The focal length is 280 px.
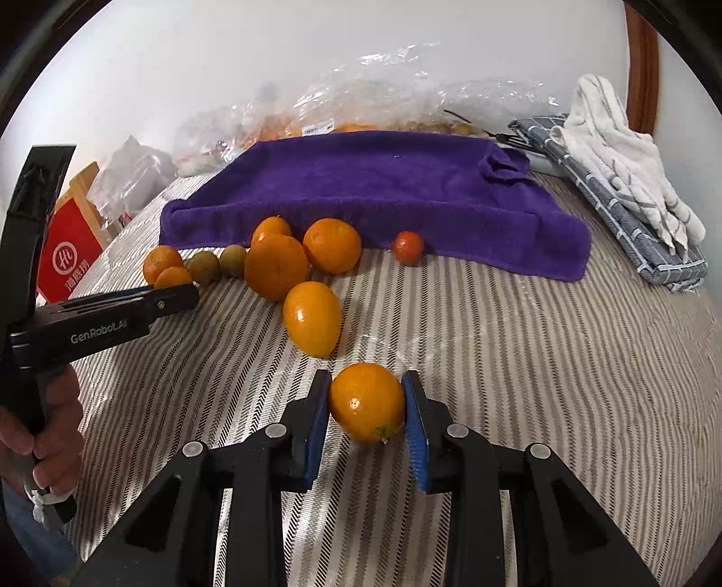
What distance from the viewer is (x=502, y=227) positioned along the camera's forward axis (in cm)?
16.8

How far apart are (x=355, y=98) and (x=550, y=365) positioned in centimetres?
46.2

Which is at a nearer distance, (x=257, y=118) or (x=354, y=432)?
(x=354, y=432)

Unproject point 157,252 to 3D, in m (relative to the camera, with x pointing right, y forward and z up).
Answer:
(-0.183, 0.190, 0.047)

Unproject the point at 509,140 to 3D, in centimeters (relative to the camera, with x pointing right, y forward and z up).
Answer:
(22.8, 34.3, 26.6)

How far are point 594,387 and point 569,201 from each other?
251 millimetres

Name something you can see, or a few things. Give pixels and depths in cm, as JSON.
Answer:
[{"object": "orange", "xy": [367, 401], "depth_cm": 9.7}]

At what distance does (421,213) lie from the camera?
18.0 centimetres

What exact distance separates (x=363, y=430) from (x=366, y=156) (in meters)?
0.333

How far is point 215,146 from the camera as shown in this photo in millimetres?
375

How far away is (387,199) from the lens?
18.1 cm

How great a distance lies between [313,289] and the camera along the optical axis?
5.68 inches

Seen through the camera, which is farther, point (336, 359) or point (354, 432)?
point (336, 359)

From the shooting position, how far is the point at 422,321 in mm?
159

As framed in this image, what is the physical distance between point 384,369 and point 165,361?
149 mm

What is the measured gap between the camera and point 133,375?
0.142m

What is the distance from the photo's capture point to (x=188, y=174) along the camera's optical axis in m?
0.408
